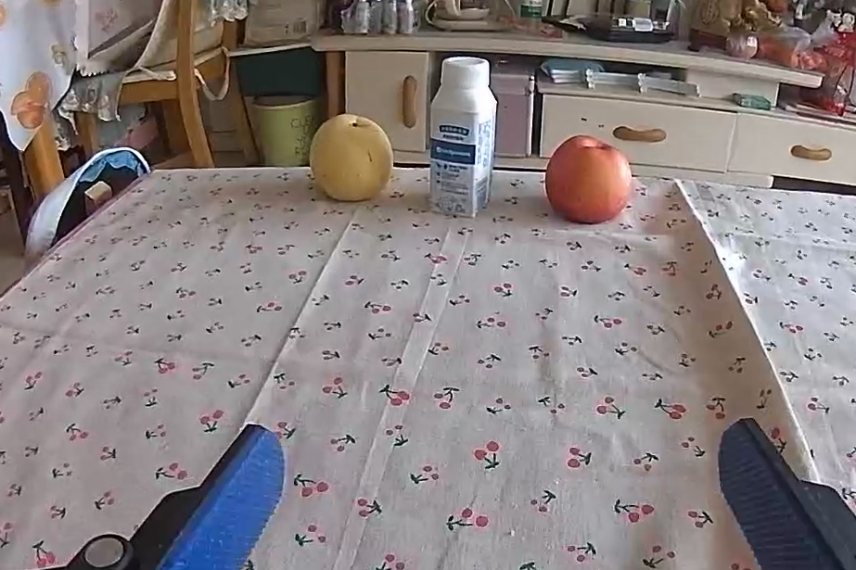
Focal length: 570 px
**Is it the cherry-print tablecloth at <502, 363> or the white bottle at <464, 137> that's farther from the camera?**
The white bottle sits farther back.

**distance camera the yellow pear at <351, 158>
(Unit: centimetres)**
Roughly 49.3 cm.

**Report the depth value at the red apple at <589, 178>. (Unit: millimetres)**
The depth is 479 mm.

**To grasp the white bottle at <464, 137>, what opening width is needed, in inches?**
Probably around 2.2 in.

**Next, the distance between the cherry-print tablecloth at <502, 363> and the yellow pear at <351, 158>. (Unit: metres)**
It's about 0.260 m.

